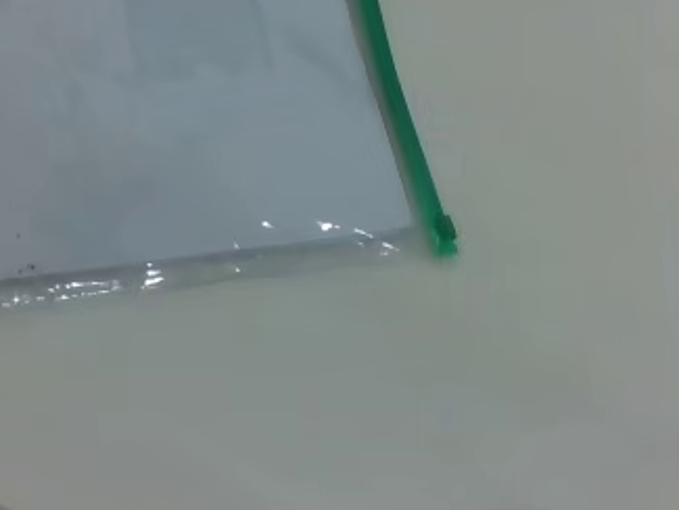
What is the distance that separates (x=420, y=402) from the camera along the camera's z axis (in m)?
0.514

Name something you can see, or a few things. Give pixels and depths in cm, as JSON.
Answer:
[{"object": "bag", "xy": [113, 57], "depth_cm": 58.6}]

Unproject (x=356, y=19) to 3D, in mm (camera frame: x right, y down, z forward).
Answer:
(8, -114, 616)

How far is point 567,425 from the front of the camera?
517 millimetres

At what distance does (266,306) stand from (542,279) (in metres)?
0.121

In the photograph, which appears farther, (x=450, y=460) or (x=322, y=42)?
(x=322, y=42)

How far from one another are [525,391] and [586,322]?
0.044 metres

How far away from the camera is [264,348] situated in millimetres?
518

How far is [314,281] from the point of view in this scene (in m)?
0.538

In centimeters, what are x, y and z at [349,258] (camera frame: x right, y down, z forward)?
(0.4, 0.1, 54.6)

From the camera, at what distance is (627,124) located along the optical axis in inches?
23.74

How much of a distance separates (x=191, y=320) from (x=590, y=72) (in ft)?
0.773

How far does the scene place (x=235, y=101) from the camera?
1.908 ft

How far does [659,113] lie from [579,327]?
5.02 inches

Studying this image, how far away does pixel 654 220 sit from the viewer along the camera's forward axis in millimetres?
576

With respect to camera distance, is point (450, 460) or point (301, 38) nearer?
point (450, 460)

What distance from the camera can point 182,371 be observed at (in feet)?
1.666
